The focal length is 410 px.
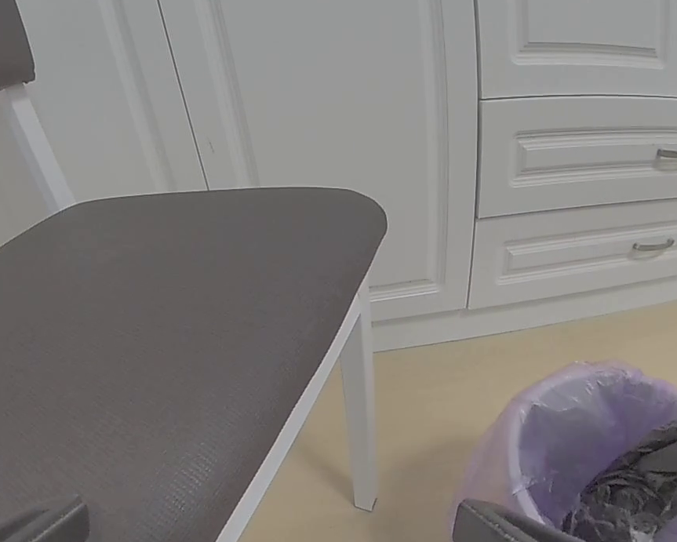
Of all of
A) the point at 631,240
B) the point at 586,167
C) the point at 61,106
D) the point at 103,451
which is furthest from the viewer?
the point at 631,240

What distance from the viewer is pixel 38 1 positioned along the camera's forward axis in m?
0.391

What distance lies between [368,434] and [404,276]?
332 millimetres

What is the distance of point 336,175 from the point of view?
586mm

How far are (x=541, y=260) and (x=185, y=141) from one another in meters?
0.623

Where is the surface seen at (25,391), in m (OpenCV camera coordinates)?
(-0.140, 0.054, 0.144)

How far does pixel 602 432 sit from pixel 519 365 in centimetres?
36.4

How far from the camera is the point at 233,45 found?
0.475 meters

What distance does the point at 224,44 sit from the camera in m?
0.473

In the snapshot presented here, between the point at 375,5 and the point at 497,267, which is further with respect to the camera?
the point at 497,267

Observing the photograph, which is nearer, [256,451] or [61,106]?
[256,451]

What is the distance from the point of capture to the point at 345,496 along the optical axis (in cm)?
52.9

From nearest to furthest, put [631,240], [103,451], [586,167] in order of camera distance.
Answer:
[103,451] < [586,167] < [631,240]

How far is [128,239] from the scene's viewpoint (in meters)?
0.278

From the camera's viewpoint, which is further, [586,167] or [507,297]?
[507,297]

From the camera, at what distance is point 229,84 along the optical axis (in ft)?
1.638

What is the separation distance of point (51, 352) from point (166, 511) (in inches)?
4.58

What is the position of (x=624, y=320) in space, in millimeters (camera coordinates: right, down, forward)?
(616, 93, 789)

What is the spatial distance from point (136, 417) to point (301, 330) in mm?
79

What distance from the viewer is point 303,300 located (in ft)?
0.634

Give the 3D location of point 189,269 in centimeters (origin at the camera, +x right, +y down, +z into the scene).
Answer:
(-8.7, -0.2, 22.8)

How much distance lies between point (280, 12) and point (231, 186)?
0.806ft

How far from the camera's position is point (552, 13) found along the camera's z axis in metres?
0.495
